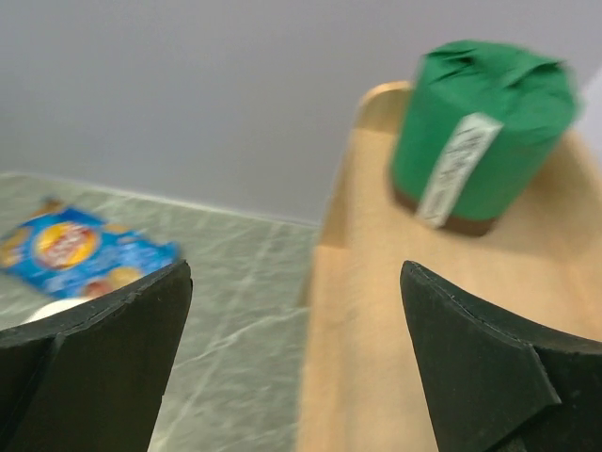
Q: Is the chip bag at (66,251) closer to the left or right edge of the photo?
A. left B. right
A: A. left
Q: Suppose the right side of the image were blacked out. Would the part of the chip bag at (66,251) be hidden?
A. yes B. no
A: B. no
